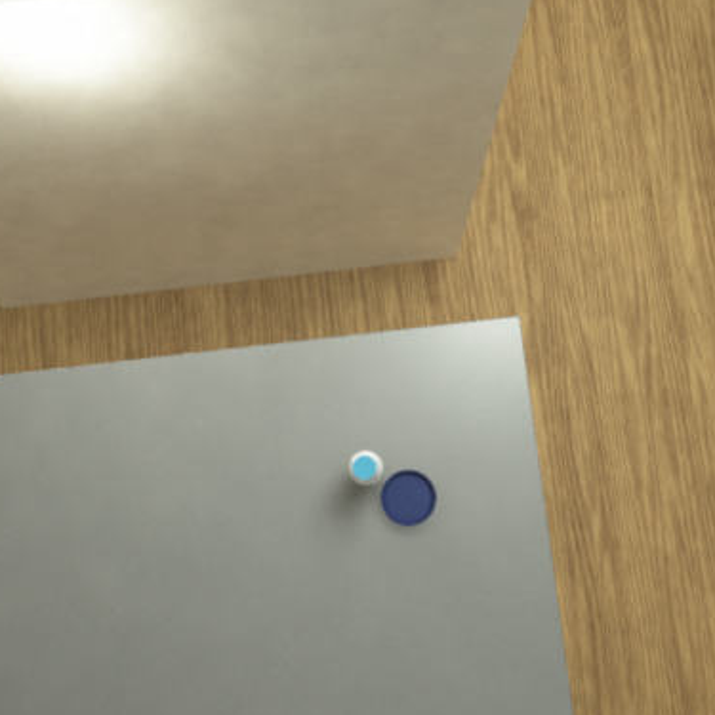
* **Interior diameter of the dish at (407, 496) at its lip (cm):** 7.6 centimeters
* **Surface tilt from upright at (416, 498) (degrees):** 90°
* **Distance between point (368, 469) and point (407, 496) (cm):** 14.6 centimeters
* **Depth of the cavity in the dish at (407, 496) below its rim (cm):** 1.1 centimeters
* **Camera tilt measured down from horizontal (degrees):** 80°
